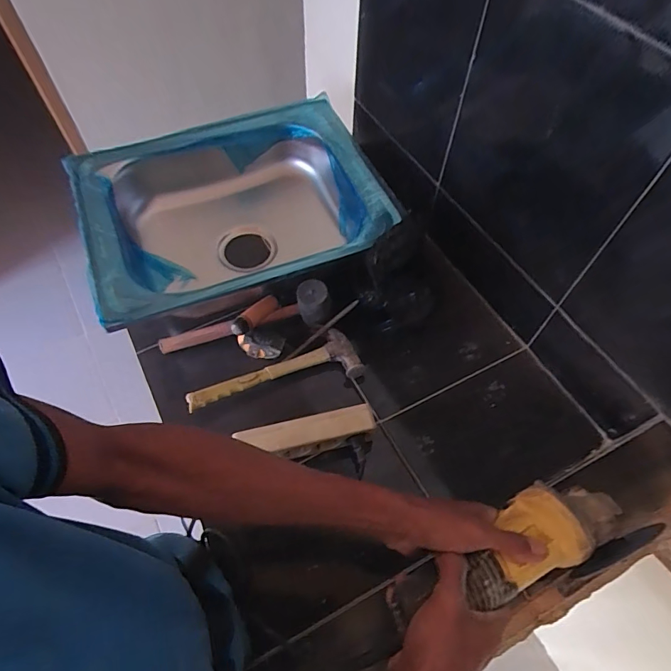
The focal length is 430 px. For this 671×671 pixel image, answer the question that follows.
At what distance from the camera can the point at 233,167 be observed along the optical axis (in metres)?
0.96

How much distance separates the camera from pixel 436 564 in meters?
0.37

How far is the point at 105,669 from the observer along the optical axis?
217mm

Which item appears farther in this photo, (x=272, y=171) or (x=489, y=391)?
(x=272, y=171)

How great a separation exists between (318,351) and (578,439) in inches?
16.66

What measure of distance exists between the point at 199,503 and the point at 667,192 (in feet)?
1.82

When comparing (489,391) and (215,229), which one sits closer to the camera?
(489,391)

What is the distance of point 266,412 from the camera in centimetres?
72.7

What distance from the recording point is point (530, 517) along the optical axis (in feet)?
1.35

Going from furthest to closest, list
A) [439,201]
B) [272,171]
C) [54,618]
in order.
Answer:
1. [272,171]
2. [439,201]
3. [54,618]

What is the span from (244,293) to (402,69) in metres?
0.65

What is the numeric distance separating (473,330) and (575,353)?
6.16 inches

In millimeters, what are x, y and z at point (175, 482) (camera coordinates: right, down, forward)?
(-128, 119, 331)

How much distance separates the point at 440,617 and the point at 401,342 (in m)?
0.45

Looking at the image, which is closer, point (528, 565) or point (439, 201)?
point (528, 565)

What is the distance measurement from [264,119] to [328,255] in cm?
38.6

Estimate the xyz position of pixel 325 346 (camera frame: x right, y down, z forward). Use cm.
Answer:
(-1.7, 2.2, 71.5)

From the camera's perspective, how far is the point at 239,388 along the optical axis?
0.67 m

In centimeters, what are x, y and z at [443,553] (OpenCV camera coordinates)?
(9.8, 19.8, 37.4)

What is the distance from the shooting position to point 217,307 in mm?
720

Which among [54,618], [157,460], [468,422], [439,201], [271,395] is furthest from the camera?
[439,201]

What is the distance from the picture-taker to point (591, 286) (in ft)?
1.95

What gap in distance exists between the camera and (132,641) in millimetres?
250
